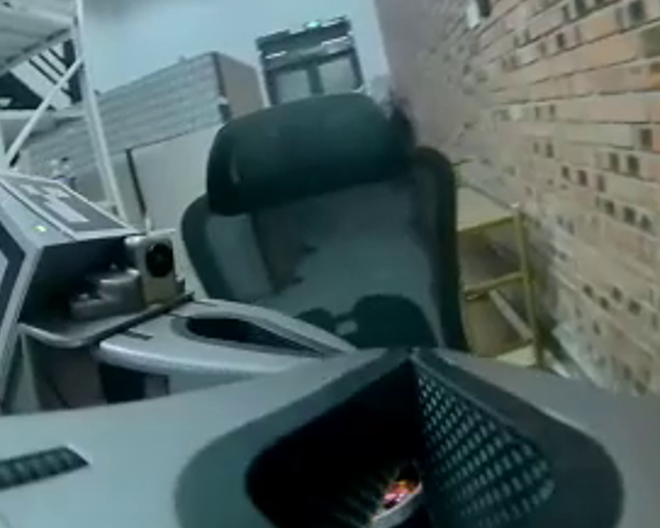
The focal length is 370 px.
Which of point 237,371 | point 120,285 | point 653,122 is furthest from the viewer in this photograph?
point 653,122

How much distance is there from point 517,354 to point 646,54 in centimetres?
110.8

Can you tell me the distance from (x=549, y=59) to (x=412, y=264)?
664mm

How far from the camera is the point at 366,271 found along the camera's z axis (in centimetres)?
67.4

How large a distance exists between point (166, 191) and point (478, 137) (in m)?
2.144

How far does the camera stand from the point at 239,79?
8.463 ft

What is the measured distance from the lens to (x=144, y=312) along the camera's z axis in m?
0.181

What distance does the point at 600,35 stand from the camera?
495 millimetres

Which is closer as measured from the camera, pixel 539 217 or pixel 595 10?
pixel 595 10

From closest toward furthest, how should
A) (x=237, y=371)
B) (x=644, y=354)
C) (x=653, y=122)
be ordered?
(x=237, y=371) < (x=653, y=122) < (x=644, y=354)

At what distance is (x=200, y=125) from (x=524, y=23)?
2.114 meters

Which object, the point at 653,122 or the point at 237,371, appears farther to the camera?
the point at 653,122

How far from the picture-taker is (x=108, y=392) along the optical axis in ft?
0.508

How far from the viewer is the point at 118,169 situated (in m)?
2.651

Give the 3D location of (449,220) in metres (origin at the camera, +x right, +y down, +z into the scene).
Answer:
(0.216, -0.075, 0.641)

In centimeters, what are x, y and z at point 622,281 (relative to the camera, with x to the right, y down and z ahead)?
(69.5, 8.2, 72.6)

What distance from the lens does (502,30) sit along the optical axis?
92.1cm

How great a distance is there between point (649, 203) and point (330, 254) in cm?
63.9

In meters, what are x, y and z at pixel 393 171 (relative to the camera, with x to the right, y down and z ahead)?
(0.107, -0.159, 0.613)

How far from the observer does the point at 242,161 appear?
0.619 metres

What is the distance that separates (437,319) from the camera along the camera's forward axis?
2.228 ft

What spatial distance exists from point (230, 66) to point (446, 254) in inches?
96.05

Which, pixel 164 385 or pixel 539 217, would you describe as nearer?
pixel 164 385
